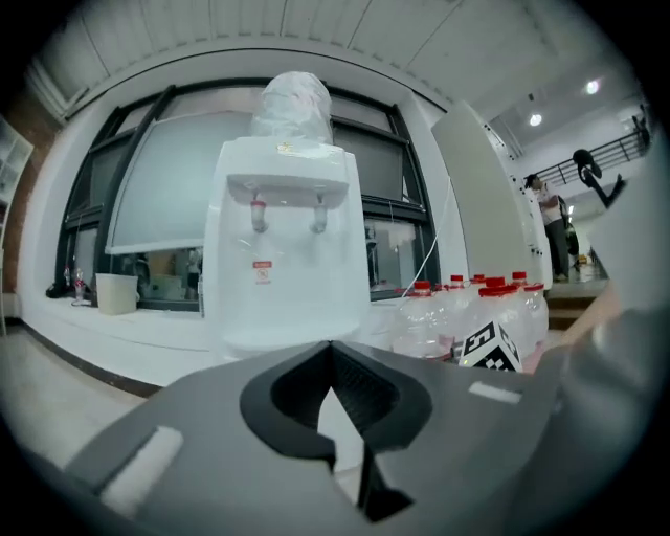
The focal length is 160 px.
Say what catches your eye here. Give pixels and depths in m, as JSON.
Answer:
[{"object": "dispenser", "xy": [288, 261], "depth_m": 0.291}]

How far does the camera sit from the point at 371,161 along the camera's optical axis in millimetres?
1224

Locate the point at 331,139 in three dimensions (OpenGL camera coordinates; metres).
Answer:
(0.000, 0.421, -0.448)

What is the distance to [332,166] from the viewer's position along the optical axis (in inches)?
11.90

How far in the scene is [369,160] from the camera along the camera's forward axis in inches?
47.89

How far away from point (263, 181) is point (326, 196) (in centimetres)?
12.9

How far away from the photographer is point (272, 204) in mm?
294

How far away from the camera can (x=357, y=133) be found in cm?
119.1

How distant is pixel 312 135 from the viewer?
358 millimetres

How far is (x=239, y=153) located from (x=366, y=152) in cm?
134.1

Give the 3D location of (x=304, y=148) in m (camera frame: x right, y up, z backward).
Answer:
(-0.058, 0.249, -0.288)

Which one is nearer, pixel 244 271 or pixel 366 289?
pixel 244 271

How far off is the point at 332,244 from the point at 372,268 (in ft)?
3.244

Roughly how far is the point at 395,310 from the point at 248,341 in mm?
577

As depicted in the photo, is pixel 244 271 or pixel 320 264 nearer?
pixel 244 271

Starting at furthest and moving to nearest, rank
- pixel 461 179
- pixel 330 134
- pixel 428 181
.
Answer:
pixel 428 181, pixel 461 179, pixel 330 134

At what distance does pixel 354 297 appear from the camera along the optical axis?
0.975 ft

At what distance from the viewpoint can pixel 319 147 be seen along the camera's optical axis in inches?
11.81
